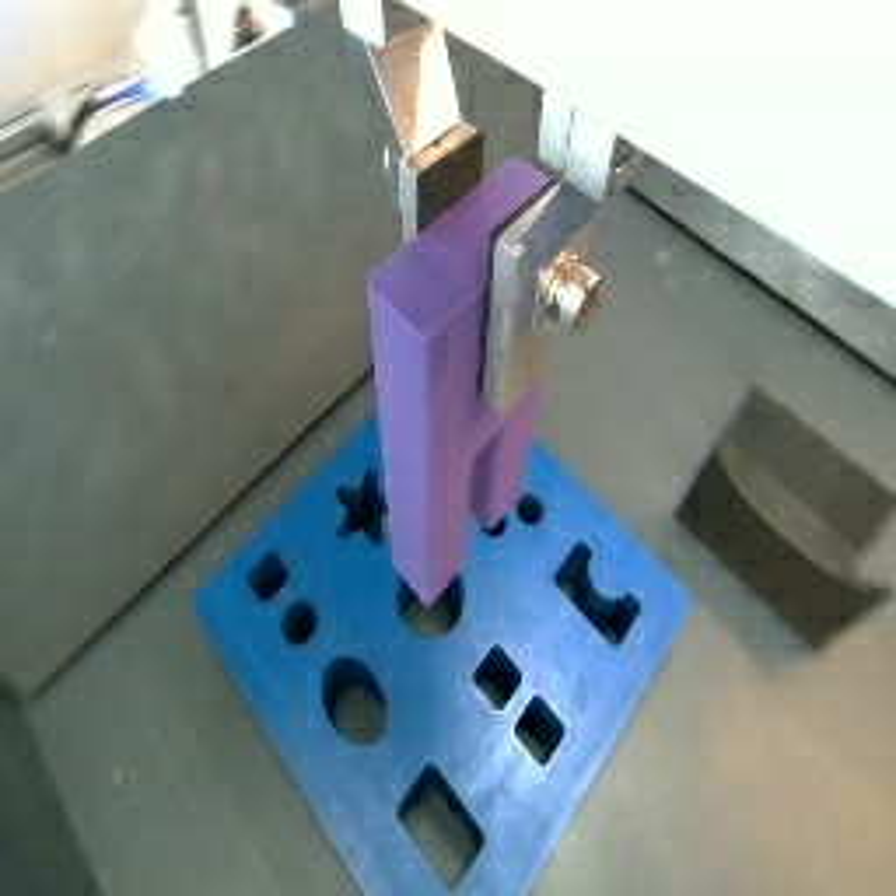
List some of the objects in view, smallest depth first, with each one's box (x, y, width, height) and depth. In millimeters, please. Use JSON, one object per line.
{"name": "blue board with holes", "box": [196, 420, 494, 476], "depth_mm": 311}
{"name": "dark gray block", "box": [0, 18, 396, 675], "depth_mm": 359}

